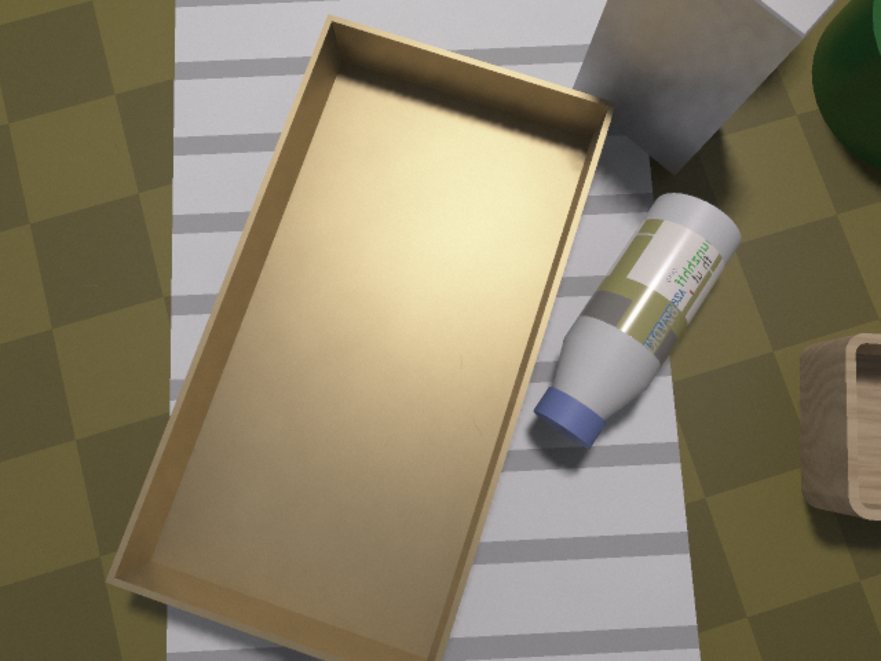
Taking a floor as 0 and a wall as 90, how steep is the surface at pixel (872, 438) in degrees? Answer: about 0°
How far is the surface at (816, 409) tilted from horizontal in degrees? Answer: about 90°
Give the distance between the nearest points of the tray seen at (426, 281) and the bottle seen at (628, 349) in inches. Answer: about 0.3 in
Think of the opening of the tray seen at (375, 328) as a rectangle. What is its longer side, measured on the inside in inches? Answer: about 10.4 in
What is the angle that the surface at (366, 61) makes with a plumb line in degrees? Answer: about 1°
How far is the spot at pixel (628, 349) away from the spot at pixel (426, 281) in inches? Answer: about 4.1 in
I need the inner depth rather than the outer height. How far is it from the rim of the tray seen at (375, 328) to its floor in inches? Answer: about 1.3 in
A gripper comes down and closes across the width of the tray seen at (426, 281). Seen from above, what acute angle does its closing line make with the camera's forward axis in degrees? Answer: about 72°
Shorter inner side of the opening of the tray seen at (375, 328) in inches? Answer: about 5.3 in
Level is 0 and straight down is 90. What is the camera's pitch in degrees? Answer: about 81°
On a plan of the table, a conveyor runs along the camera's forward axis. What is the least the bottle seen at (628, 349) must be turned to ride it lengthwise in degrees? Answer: about 34°
